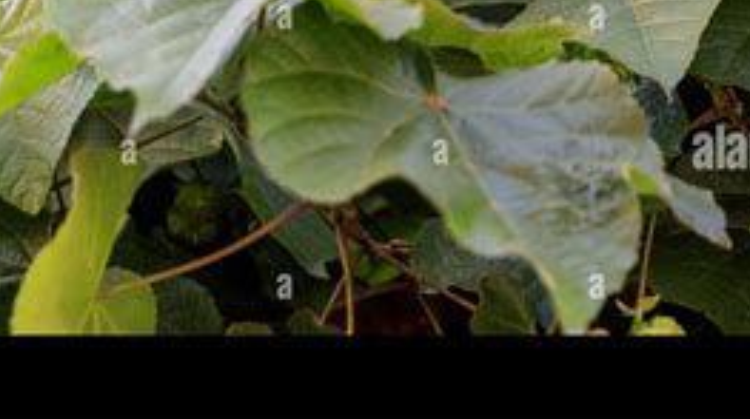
[request] Which one is more in the foreground, the surface at (471, 129) or the surface at (212, 218)? Return JSON.
[reply] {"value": "surface at (471, 129)"}
[request] Could you tell me how far apart the surface at (212, 218) and the surface at (471, 129) really are in m? Return JSON.
[reply] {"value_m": 0.3}
[request] From where this photo was taken, how far away is the large green leaf near (466, 149) in m? Return JSON.
[reply] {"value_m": 1.2}
[request] Find the distance between the surface at (112, 49) and the surface at (363, 15). Answer in m. Return JSON.
[reply] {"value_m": 0.1}
[request] What distance is the surface at (363, 15) from the camera at in m? Return JSON.
[reply] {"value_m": 1.3}
